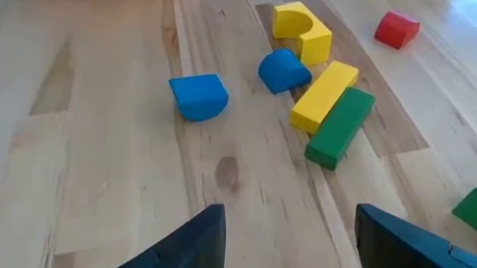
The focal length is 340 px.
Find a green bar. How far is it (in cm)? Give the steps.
Location: (329, 143)
Edges: (326, 118), (353, 136)
Apparent size = √((353 - 326)² + (136 - 118)²) = 32 px
Real size ≈ 2.4 cm
Depth = focal length × real size / apparent size = 340 × 2.4 / 32 = 25.5 cm
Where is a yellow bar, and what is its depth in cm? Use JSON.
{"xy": [337, 77], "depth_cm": 28.0}
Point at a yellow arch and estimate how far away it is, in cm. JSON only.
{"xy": [296, 24], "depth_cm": 32.2}
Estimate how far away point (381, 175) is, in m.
0.24
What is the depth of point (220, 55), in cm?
32.0
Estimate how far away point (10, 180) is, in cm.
23.0
